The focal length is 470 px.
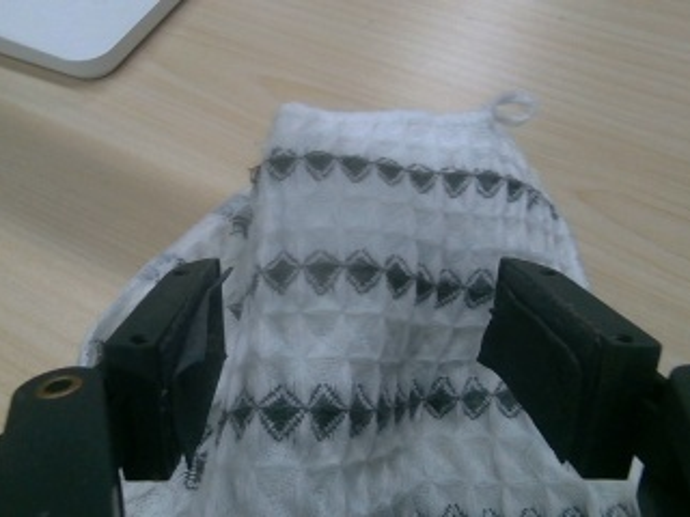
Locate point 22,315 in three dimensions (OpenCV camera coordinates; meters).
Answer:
(-0.110, 0.020, 0.152)

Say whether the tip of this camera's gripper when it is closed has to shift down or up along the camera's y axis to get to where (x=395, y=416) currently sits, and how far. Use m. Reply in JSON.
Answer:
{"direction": "down", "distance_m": 0.034}

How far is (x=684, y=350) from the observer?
164 mm

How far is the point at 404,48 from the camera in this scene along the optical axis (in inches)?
9.30

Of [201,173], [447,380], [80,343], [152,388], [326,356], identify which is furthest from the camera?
[201,173]

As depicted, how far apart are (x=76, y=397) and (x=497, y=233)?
0.104 meters

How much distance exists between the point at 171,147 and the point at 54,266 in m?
0.067

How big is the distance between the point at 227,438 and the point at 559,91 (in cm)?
21.7

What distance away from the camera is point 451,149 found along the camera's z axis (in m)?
0.140

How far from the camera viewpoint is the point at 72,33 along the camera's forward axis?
207 mm

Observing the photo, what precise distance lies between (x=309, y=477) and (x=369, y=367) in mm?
29

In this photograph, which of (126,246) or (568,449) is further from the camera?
(126,246)

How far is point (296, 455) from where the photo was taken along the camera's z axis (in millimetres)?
103

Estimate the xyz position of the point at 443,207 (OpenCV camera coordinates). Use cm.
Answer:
(2.6, -1.3, 12.5)

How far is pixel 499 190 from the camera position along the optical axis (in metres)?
0.135

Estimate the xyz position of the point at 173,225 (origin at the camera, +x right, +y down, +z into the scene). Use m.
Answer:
(-0.065, -0.013, 0.175)

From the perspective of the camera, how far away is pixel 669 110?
22.4 centimetres

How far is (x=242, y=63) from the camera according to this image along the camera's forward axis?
0.224 meters

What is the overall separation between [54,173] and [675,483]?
211 mm

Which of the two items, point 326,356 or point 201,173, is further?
point 201,173

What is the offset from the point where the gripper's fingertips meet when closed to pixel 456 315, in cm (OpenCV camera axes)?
(2.4, 0.7, 0.0)

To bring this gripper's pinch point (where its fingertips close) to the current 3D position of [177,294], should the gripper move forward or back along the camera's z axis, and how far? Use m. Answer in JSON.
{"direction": "back", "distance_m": 0.034}

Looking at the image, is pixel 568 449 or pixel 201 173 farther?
pixel 201 173

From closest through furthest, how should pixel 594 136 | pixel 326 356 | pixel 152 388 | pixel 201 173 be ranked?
1. pixel 152 388
2. pixel 326 356
3. pixel 201 173
4. pixel 594 136

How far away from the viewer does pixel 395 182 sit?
124mm

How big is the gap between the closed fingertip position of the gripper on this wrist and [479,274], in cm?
3.2

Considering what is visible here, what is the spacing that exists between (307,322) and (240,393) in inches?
0.75
